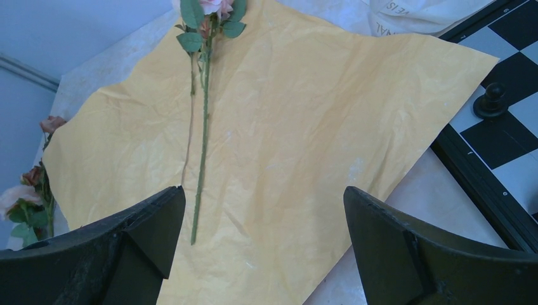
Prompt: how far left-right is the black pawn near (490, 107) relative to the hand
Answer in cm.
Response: Approximately 16.8 cm to the right.

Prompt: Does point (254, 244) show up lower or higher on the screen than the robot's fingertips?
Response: In the picture, point (254, 244) appears lower than the robot's fingertips.

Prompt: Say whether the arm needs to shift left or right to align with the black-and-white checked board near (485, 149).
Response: The answer is right.

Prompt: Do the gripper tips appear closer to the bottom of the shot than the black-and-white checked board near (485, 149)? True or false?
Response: True.

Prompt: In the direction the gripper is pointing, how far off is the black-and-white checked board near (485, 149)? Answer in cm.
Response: Still 5.3 cm.

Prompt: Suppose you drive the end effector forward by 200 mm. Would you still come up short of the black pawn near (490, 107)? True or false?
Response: false

